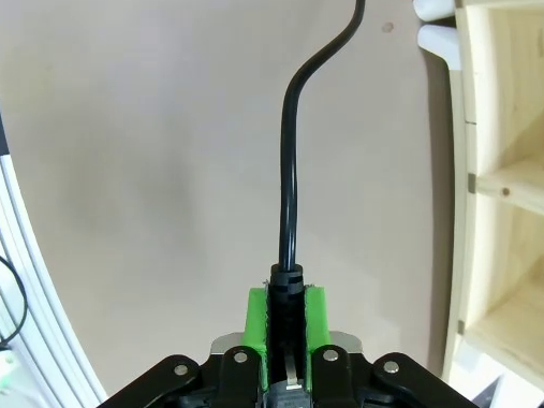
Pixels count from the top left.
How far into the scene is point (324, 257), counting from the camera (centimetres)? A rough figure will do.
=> ~38 centimetres.
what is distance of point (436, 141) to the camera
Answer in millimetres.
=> ~404 millimetres.
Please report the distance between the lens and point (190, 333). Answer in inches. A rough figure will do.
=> ~13 inches.
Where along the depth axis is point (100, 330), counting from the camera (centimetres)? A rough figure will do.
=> ~30 centimetres.
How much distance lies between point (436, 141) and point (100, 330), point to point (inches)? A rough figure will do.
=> ~15 inches.
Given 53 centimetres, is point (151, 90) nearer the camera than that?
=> Yes.
